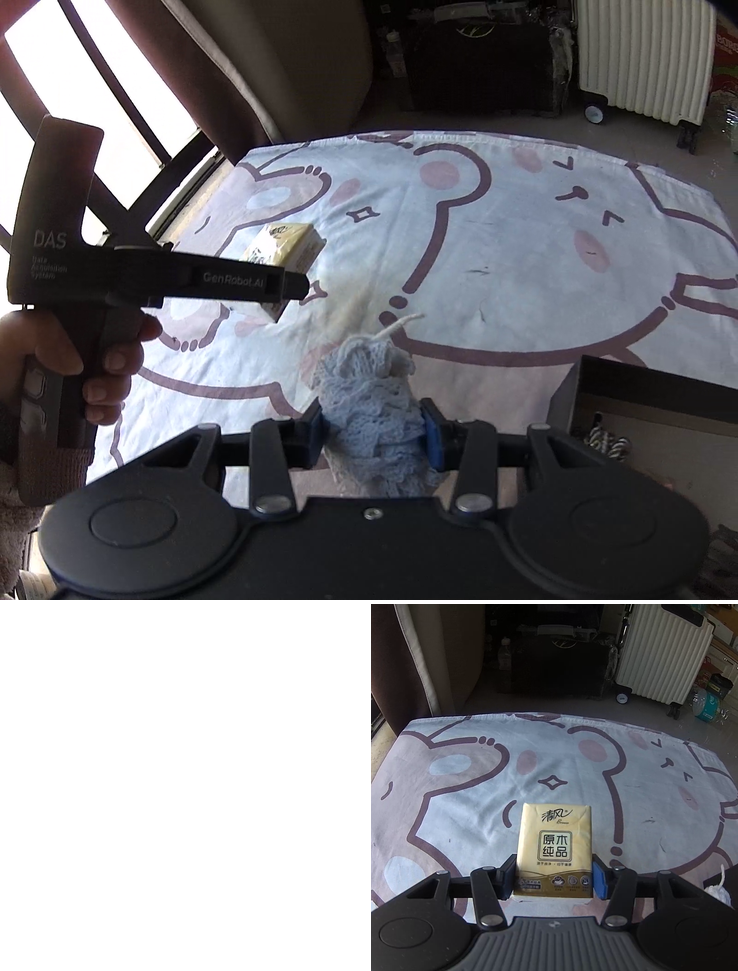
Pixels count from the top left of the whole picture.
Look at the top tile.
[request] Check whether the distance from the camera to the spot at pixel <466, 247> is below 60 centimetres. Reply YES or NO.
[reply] YES
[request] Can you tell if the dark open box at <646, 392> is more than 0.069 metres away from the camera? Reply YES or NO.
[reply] YES
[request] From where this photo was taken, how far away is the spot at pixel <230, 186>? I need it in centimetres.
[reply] 46.0
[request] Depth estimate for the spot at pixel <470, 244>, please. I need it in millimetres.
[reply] 282
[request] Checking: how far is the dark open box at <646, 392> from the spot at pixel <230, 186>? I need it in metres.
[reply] 0.543
